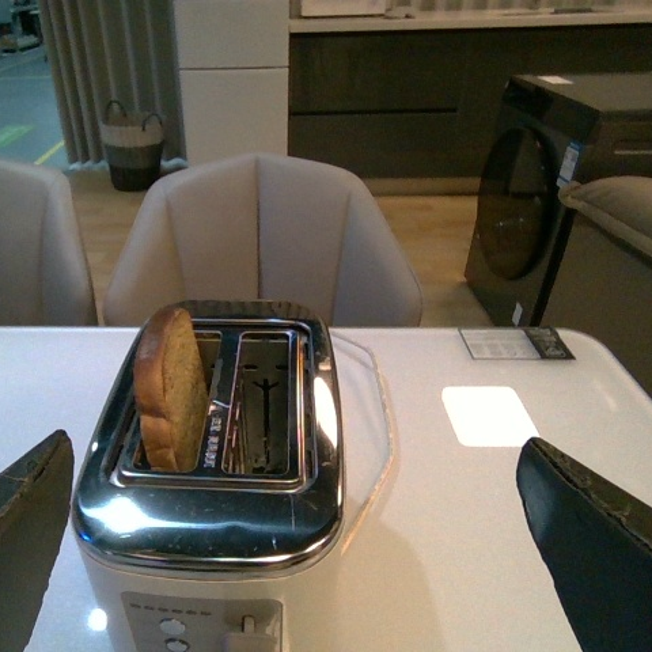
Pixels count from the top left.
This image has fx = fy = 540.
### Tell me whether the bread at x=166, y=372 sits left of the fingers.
Yep

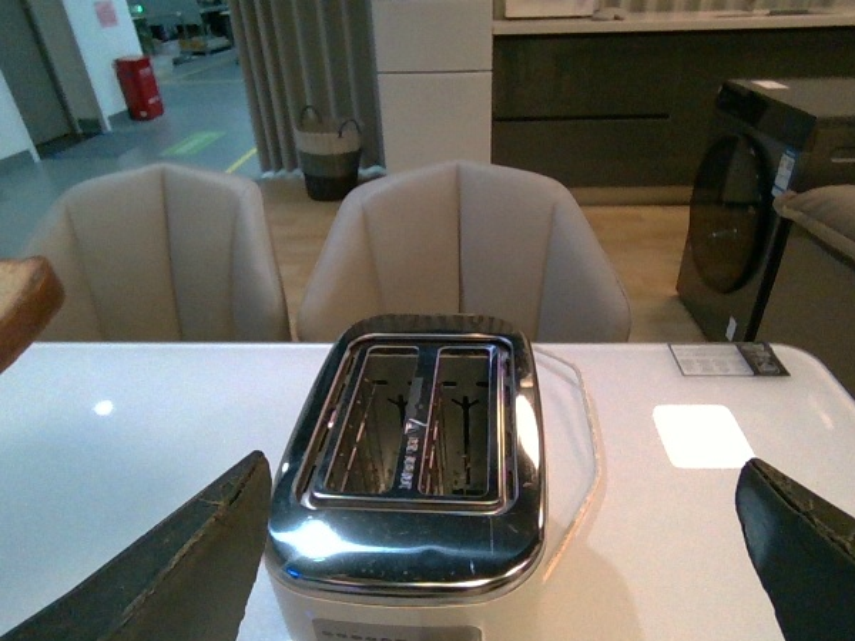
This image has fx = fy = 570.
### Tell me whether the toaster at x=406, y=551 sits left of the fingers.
Yep

